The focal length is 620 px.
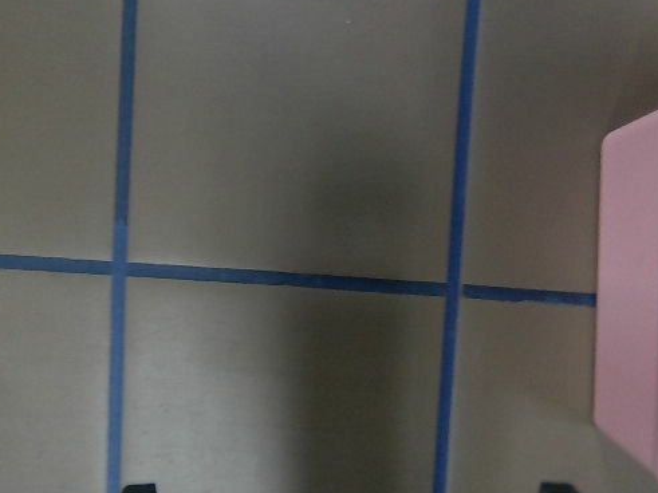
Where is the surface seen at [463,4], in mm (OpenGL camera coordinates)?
(96, 173, -456)

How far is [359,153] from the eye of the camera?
453mm

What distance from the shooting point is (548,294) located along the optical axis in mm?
468

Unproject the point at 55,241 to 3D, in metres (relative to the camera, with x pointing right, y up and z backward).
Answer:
(-0.194, 0.003, -0.435)

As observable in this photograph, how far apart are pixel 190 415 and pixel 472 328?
8.54 inches

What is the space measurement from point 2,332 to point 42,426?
0.242ft

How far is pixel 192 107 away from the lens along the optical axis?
1.448ft

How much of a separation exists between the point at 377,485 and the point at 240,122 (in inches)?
11.24

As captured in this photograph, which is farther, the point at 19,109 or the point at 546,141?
the point at 546,141

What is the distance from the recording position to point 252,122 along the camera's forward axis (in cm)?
44.5

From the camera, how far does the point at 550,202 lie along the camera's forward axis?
466 mm

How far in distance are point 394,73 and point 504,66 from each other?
8.0 centimetres

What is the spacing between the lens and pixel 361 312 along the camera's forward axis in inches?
17.95

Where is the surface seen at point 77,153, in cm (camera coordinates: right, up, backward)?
(-17.8, 6.6, -43.5)

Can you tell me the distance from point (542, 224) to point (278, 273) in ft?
0.648

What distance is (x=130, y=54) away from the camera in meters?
0.437

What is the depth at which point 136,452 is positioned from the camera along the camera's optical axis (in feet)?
1.457

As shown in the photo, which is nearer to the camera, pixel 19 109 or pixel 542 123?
pixel 19 109

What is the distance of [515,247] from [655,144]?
0.378 ft

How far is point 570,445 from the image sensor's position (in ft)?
1.547
